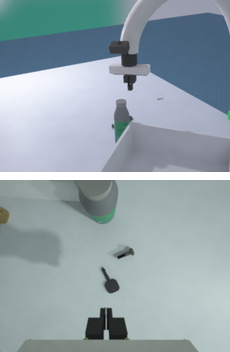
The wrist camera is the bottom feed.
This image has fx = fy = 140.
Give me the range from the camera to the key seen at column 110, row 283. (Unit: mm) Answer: Approximately 275 mm
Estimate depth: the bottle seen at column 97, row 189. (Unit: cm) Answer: Approximately 11.8 cm
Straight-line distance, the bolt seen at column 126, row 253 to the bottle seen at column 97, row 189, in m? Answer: Approximately 0.151 m
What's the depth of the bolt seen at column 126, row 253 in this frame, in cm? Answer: Approximately 25.9 cm
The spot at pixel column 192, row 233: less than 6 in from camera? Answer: Nope
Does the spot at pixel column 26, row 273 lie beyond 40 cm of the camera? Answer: Nope
